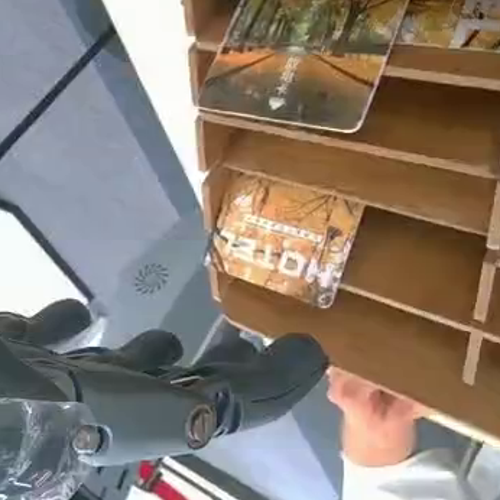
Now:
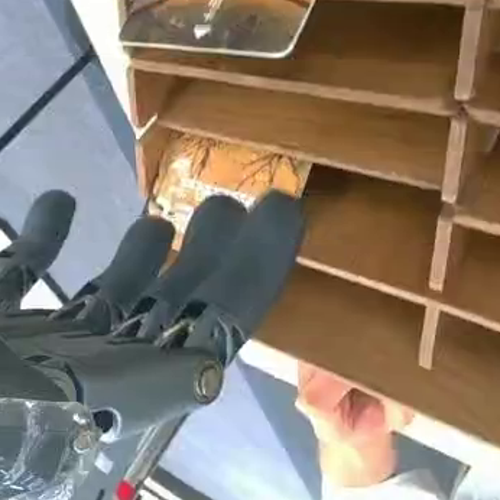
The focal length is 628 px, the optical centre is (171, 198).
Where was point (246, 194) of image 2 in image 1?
[305, 230]
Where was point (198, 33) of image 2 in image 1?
[273, 106]
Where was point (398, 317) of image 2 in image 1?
[441, 339]
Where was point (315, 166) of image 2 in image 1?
[368, 208]
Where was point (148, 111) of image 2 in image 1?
[212, 155]
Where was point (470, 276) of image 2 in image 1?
out of view
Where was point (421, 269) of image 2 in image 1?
[465, 302]
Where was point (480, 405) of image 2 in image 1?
out of view
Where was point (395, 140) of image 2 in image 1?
[442, 190]
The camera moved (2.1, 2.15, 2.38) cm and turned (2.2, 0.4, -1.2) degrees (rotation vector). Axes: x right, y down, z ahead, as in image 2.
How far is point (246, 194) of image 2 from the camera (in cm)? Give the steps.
Match in image 1: (305, 230)
Lens distortion: small
Corrected for the turn = (305, 230) rotated by (-2.2, -0.4, 1.2) degrees = (300, 257)
Shift in y = 257 - 194 = 63 px
Pixels from centre = 257 - 198 = 59 px
Depth = (focal length * move down - pixels from centre * move ahead) / shift = (628 * 2.15 - 59 * 2.38) / 63 = (1350.2 - 140.42) / 63 = 1209.78 / 63 = 19.2 cm
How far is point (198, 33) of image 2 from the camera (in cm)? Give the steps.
Match in image 1: (273, 106)
Lens distortion: small
Corrected for the turn = (273, 106) rotated by (-2.2, -0.4, 1.2) degrees = (270, 133)
Shift in y = 133 - 33 = 100 px
Pixels from centre = 133 - 198 = -65 px
Depth = (focal length * move down - pixels from centre * move ahead) / shift = (628 * 2.15 - (-65) * 2.38) / 100 = (1350.2 - (-154.7)) / 100 = 1504.9 / 100 = 15.0 cm
